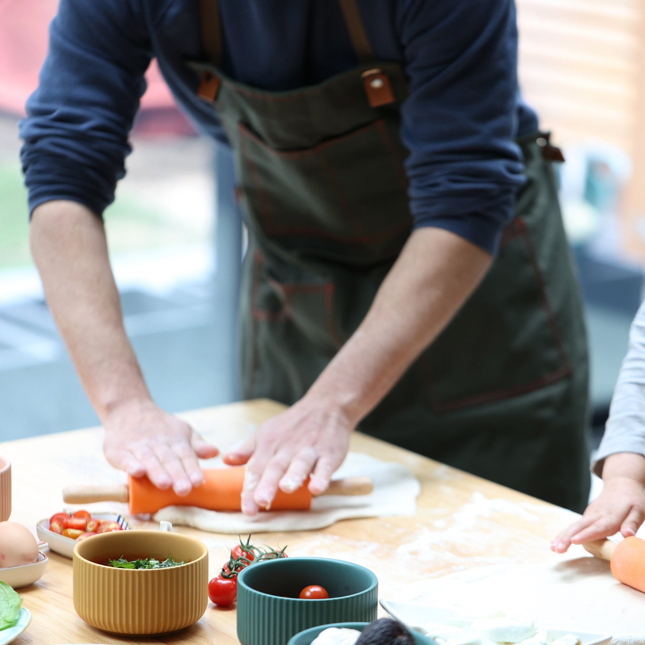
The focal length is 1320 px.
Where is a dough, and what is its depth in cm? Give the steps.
Pixel: (322, 509)
Opposite edges: (156, 520), (419, 485)
Size in pixels = √((419 − 156)² + (520 − 485)²) = 265 px
Actual size ≈ 31.7 cm
Distance = focal length × actual size ÷ size in pixels = 1320 × 31.7 ÷ 265 = 157.9 cm
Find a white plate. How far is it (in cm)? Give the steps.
Pixel: (68, 542)
Opposite edges: (45, 541), (124, 518)
Size in pixels = √((124 − 45)² + (541 − 518)²) = 82 px
Actual size ≈ 8.8 cm
Distance = focal length × actual size ÷ size in pixels = 1320 × 8.8 ÷ 82 = 141.7 cm
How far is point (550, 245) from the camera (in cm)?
205.6
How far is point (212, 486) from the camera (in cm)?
154.6
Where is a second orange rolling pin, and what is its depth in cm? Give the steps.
Pixel: (204, 495)
Opposite edges: (62, 495), (372, 487)
Size in pixels = √((372 − 62)² + (495 − 487)²) = 310 px
Actual size ≈ 36.2 cm
Distance = focal length × actual size ÷ size in pixels = 1320 × 36.2 ÷ 310 = 154.1 cm
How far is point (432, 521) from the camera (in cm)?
155.0
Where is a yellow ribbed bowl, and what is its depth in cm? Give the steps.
Pixel: (140, 586)
Opposite edges: (74, 582), (207, 582)
Size in pixels = 207 − 74 = 133 px
Actual size ≈ 12.5 cm
Distance = focal length × actual size ÷ size in pixels = 1320 × 12.5 ÷ 133 = 124.1 cm
